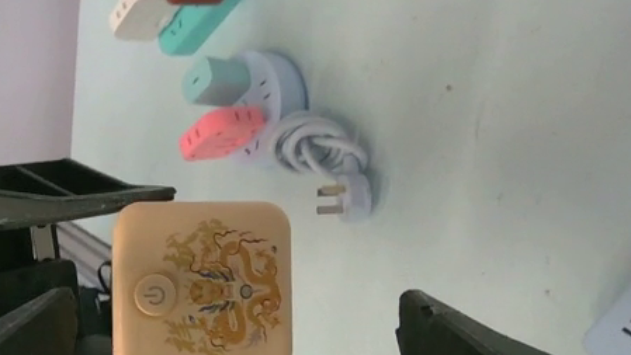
Which side of the pale blue adapter is the midpoint between the pale blue adapter and the small white block at 137,10, left or right?
a: right
b: left
Answer:
b
To move the small white block at 137,10 toward the frame edge it is already nearest, should the wrist yaw right or left?
a: left
b: right
Answer:
b
If a tag for the gripper must sit beside it facing away from the teal strip, should it go on the gripper's right or left side?
a: left
b: right
Answer:
b
If the teal strip were slid left in the camera's view with the gripper held still, would the two get closer?
a: no
b: yes
Answer:
a
